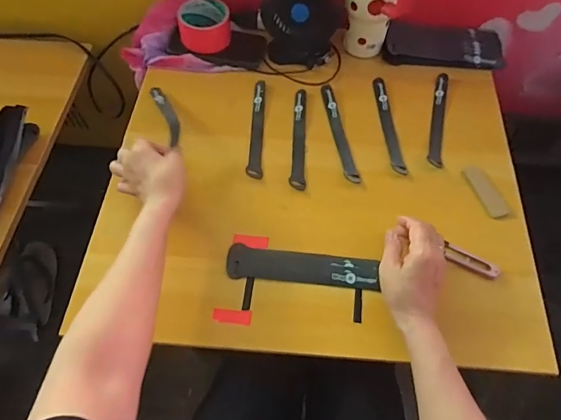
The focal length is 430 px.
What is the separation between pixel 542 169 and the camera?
1.12m

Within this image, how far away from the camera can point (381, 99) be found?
722 mm

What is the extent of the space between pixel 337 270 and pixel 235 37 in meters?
0.47

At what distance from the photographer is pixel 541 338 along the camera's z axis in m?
0.53

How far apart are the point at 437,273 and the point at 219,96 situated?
1.483 feet

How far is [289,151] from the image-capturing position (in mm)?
670

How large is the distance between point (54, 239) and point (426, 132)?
3.365 feet

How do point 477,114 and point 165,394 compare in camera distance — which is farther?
point 165,394

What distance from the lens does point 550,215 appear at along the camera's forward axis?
1.12 meters

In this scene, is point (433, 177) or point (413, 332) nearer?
point (413, 332)

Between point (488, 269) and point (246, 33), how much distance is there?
1.850ft

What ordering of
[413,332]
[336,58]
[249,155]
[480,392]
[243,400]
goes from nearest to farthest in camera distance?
1. [413,332]
2. [243,400]
3. [249,155]
4. [336,58]
5. [480,392]

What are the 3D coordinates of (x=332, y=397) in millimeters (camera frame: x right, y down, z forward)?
(63, 225, 519)

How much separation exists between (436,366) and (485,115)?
1.460 feet

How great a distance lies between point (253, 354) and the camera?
0.55 m

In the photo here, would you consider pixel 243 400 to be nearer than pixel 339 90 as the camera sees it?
Yes

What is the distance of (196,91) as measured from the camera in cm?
73.4

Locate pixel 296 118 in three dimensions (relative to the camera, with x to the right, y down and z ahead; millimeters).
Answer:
(26, -149, 702)

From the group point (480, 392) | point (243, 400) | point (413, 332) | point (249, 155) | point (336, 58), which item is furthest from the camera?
point (480, 392)

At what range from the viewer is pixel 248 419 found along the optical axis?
53.1 cm

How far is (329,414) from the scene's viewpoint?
515mm

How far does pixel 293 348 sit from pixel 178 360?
0.54 metres

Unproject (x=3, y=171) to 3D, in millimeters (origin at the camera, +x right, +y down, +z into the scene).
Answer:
(-431, -60, 684)
